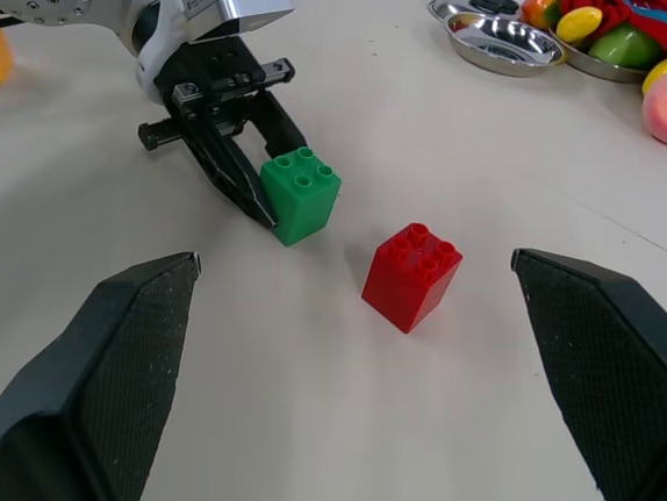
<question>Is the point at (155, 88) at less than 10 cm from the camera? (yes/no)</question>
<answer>no</answer>
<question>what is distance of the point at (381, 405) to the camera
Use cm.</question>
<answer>20.7</answer>
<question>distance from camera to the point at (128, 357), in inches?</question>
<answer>2.7</answer>
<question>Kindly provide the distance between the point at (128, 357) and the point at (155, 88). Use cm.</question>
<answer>23.4</answer>
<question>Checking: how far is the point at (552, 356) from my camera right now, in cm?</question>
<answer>8.7</answer>
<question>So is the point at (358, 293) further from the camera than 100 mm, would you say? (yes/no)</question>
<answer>yes</answer>
